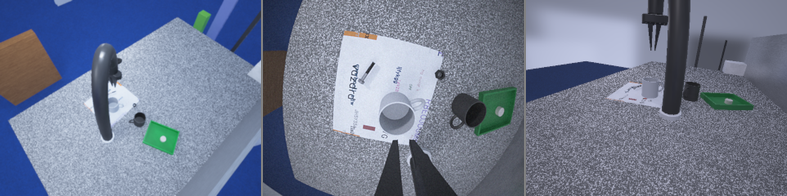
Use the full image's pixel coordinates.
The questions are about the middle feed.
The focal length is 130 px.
Camera-to-bolt located at 366,73 range (inches)? Tell me briefly. Roughly 12.9 inches from the viewpoint.
Check whether the distance from the camera to the mug located at 398,113 is below 40 inches. Return a boolean. true
What's the depth to the tray located at 491,106 (inches)? Answer in a sentence. That's 15.3 inches.
depth from camera for the surface at 274,88
I need it in inches. Answer in a sentence. It's 40.1 inches away.
Looking at this photo, what's the depth of the surface at 390,68 (inches)? Tell me briefly. 13.4 inches or so.
In the actual world, the mug located at 398,113 is how far from the cap located at 499,111 (inches)? Answer in a sentence. That's roughly 15.6 inches.
